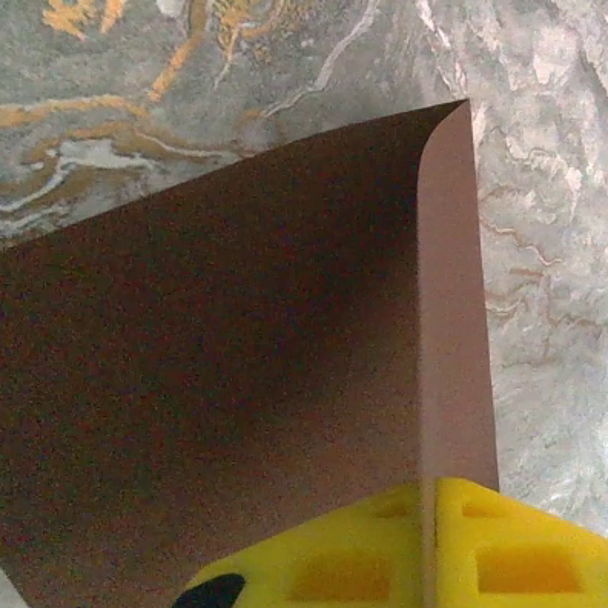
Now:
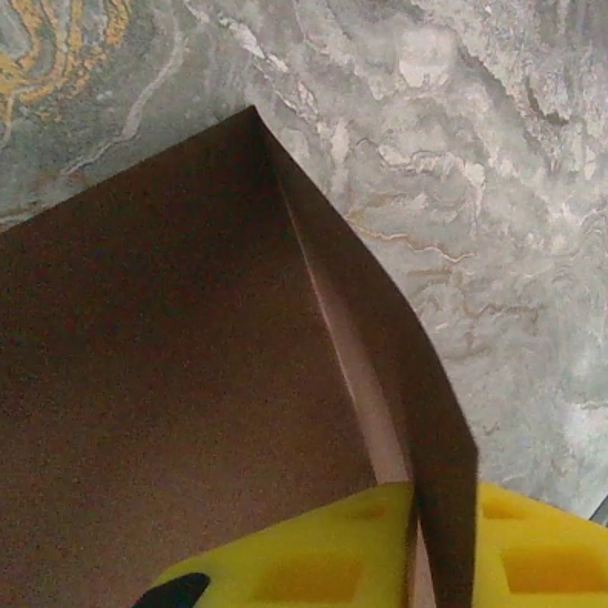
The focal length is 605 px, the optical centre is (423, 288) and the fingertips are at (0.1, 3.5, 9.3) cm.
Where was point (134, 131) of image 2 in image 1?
[324, 83]
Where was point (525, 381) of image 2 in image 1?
[582, 397]
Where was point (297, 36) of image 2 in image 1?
[462, 14]
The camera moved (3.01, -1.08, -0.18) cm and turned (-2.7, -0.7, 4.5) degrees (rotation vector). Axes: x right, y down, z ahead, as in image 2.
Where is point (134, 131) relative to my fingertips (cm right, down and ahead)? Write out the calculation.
Same point in image 1: (324, 83)
Lens distortion: small
Corrected for the turn = (324, 83) rotated by (2.7, 0.7, -4.5) degrees = (313, 59)
Shift in x = 313 - 134 = 179 px
Pixels from centre = 313 - 423 = -110 px
Depth = (focal length * move right - pixels from centre * move ahead) / shift = (605 * 3.01 - (-110) * (-0.18)) / 179 = (1821.05 - 19.8) / 179 = 1801.25 / 179 = 10.1 cm
Right of the camera = (x - centre x) * depth / focal length = (134 - 423) * 10.1 / 605 = -4.8 cm
Down from the camera = (y - centre y) * depth / focal length = (131 - 288) * 10.1 / 605 = -2.6 cm
From the fingertips = (right, down, depth) - fingertips = (-4.8, -2.6, 10.1) - (0.1, 3.5, 9.3) = (-4.9, -6.1, 0.8) cm
Would closing now pinch that exact spot? no
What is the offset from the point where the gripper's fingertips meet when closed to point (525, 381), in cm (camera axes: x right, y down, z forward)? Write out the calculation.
Same point in image 1: (582, 397)
Lens distortion: small
Corrected for the turn = (582, 397) rotated by (2.7, 0.7, -4.5) degrees = (596, 355)
Shift in x = 596 - 525 = 71 px
Pixels from centre = 596 - 423 = 173 px
Depth = (focal length * move right - pixels from centre * move ahead) / shift = (605 * 3.01 - 173 * (-0.18)) / 71 = (1821.05 - (-31.14)) / 71 = 1852.19 / 71 = 26.1 cm
Right of the camera = (x - centre x) * depth / focal length = (525 - 423) * 26.1 / 605 = 4.4 cm
Down from the camera = (y - centre y) * depth / focal length = (381 - 288) * 26.1 / 605 = 4.0 cm
From the fingertips = (right, down, depth) - fingertips = (4.4, 4.0, 26.1) - (0.1, 3.5, 9.3) = (4.3, 0.5, 16.8) cm
Would closing now pinch that exact spot? no
